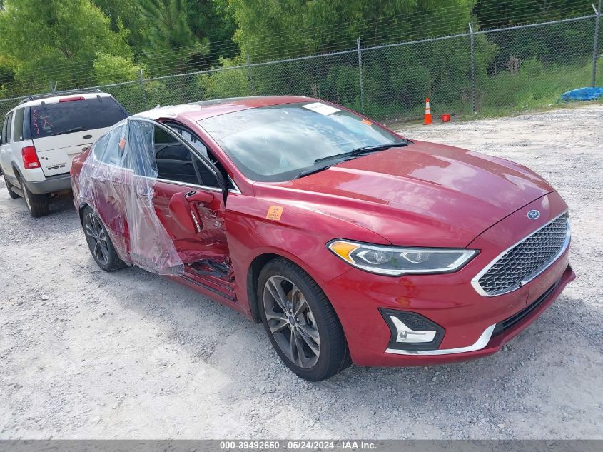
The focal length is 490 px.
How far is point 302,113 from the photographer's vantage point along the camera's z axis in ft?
13.5

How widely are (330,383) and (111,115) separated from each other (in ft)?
21.8

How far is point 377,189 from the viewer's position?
9.64 ft

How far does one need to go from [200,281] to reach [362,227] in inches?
68.1

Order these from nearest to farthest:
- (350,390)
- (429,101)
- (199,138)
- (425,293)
(425,293) → (350,390) → (199,138) → (429,101)

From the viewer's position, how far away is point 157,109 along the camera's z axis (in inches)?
177

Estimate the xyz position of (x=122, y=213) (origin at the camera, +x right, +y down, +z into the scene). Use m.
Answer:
(-1.65, -0.11, 4.56)

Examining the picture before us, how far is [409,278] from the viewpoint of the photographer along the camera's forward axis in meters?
2.44

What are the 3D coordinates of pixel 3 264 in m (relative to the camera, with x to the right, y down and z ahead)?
(-3.66, 0.47, 6.08)

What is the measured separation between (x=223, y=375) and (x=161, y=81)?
14.5 metres

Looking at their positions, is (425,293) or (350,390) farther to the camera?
(350,390)

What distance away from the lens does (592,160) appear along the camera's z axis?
703 cm

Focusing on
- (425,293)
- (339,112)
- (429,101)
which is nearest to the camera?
(425,293)

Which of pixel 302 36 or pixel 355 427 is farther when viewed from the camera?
pixel 302 36

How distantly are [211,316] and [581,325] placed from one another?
2.71m

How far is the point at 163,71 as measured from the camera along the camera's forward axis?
925 inches

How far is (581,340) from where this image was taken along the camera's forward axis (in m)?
3.06

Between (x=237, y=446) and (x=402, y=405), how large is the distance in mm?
925

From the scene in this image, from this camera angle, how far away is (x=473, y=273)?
2.42 metres

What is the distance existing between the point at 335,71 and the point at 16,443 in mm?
13653

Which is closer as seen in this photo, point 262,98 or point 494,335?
point 494,335

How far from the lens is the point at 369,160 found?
11.5ft

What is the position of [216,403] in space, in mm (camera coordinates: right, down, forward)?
(-511, 1069, 2977)
